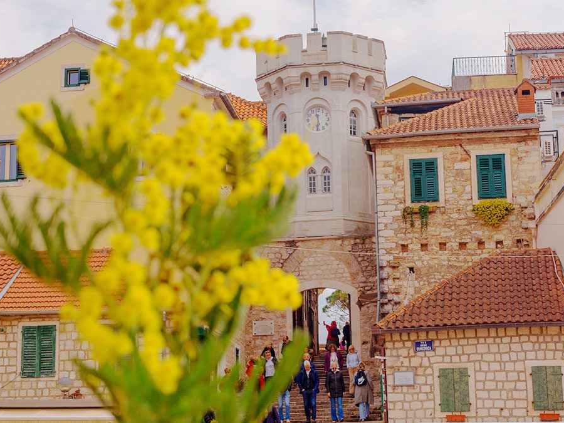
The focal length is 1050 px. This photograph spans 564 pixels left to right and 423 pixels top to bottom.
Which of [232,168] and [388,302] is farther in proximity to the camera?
[388,302]

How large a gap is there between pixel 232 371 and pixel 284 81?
30039 mm

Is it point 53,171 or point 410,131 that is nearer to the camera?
point 53,171

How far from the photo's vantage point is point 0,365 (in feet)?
84.4

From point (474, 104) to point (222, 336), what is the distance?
28.2 metres

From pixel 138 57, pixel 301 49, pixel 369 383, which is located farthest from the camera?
pixel 301 49

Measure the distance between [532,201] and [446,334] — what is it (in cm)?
788

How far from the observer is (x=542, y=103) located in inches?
1325

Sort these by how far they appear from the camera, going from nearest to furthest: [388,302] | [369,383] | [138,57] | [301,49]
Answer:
[138,57]
[369,383]
[388,302]
[301,49]

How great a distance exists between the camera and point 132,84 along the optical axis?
5.97m

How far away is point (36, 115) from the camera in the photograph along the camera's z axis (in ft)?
20.5

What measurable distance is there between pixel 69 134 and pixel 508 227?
2525cm

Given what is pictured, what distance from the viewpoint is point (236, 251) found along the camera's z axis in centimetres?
611

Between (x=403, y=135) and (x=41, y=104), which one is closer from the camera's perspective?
(x=41, y=104)

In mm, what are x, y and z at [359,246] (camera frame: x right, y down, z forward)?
(2494, 1131, 33780)

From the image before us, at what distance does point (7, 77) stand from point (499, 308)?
50.5 ft

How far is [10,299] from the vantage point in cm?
2621

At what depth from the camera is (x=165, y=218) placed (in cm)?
611

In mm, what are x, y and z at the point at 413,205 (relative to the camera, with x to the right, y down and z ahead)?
(3836, -182, 30482)

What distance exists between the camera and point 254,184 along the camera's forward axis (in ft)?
20.4

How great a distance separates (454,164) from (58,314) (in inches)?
484

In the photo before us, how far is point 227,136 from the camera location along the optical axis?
624cm

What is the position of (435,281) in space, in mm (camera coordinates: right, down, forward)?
(4396, 2005, 29950)
